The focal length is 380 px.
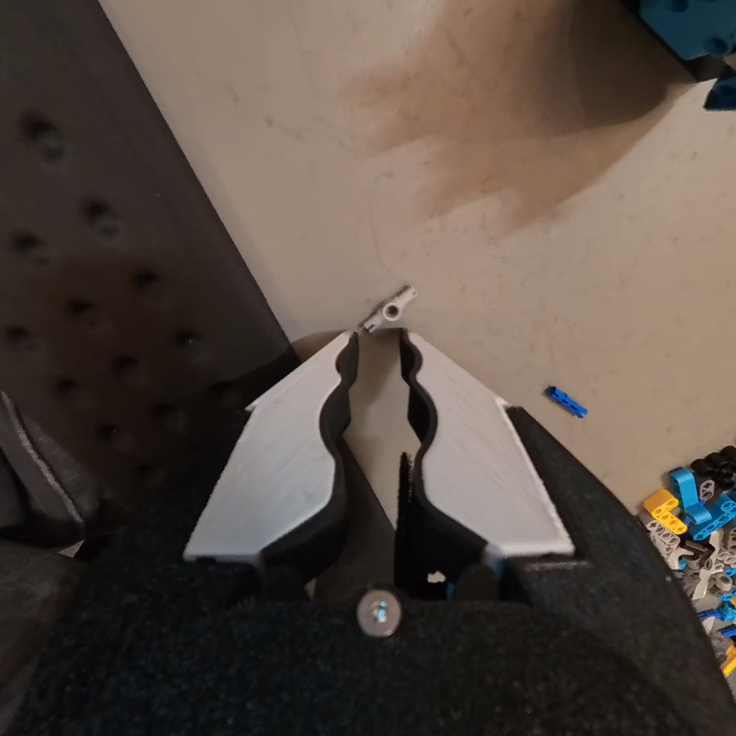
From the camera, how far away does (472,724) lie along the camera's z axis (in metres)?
0.041

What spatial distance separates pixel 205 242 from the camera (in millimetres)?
126

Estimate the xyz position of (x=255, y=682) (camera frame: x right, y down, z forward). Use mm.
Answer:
(-13, 38, 45)

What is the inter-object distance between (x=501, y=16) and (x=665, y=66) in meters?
0.057

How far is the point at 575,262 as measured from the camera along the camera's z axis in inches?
5.74

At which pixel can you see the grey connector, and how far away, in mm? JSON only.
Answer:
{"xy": [388, 310], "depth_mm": 149}

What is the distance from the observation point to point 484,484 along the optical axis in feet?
0.241

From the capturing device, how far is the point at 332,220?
0.136 m

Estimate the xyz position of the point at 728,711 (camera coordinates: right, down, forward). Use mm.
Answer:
(44, 42, 43)

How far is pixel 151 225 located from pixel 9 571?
0.586 ft

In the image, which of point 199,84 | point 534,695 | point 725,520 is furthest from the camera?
point 725,520

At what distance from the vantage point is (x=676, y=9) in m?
0.091

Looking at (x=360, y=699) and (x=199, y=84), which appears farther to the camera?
(x=199, y=84)

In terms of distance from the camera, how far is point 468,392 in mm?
99

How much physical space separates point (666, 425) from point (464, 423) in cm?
16.2

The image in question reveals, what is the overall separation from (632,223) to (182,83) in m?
0.161

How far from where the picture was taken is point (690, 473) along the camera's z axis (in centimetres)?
19.1

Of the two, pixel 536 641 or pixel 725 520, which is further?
pixel 725 520
